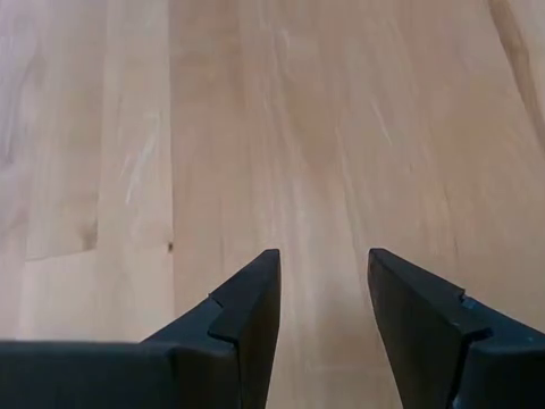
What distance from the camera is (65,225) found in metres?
0.216

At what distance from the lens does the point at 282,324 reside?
0.557 feet

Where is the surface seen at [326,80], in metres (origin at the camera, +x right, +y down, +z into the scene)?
(0.030, -0.069, 0.203)

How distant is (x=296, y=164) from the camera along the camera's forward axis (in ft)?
0.631

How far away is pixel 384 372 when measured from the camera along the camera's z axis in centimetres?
15.3

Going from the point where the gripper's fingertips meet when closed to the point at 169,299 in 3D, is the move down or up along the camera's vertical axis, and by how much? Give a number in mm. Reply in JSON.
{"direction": "down", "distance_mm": 27}

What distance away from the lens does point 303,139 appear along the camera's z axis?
0.642 feet

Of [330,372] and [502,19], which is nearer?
[330,372]

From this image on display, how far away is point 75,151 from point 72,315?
0.098m

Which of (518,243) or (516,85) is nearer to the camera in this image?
(518,243)

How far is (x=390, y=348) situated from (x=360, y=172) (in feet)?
0.353

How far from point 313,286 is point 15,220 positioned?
18.3 centimetres

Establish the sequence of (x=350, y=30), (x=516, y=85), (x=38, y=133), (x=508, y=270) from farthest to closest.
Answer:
(x=38, y=133) → (x=350, y=30) → (x=516, y=85) → (x=508, y=270)

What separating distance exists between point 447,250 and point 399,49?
0.112 m

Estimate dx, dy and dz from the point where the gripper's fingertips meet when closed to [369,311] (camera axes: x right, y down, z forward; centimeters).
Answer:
(2.8, 2.8, 5.3)

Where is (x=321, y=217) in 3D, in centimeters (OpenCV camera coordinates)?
(2.4, 0.6, 18.0)

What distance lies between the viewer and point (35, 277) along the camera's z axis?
0.689 feet

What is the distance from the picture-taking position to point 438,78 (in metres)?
0.187

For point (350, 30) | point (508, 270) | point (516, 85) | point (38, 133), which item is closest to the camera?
point (508, 270)

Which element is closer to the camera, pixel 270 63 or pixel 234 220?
pixel 234 220

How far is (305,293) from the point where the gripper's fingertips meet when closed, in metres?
0.066

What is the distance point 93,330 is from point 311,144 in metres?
0.148

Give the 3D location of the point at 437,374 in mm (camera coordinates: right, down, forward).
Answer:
(31, 32, 66)

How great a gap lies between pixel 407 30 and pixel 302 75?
0.206 feet

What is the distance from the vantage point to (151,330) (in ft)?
0.605

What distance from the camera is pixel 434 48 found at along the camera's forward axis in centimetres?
19.3

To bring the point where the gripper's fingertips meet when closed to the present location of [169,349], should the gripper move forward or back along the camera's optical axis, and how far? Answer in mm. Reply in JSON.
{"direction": "back", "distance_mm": 74}
